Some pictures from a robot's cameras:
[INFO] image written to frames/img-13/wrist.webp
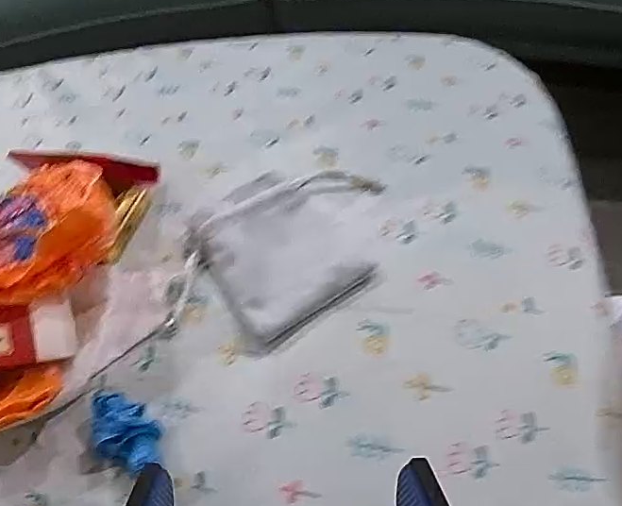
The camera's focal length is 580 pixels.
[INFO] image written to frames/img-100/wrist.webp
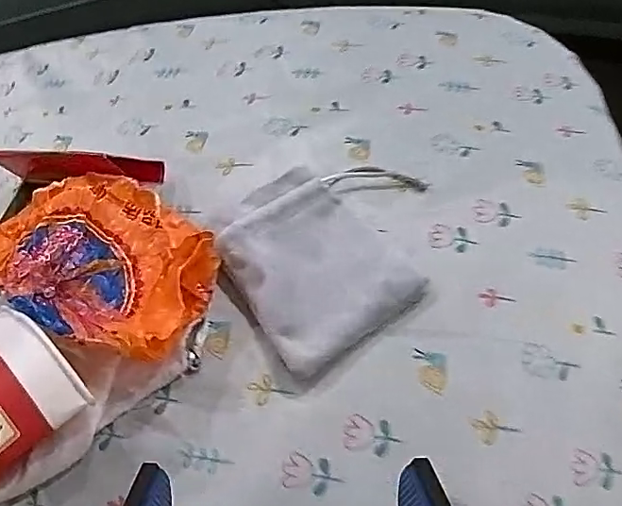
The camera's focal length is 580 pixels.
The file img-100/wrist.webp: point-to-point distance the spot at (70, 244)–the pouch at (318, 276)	12 centimetres
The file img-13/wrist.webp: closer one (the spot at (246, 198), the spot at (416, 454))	the spot at (416, 454)
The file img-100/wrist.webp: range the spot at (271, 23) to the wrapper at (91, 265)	26 centimetres
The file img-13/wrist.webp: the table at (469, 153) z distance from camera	37 centimetres
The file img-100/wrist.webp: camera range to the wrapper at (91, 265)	25 centimetres
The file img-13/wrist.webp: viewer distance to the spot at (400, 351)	29 centimetres
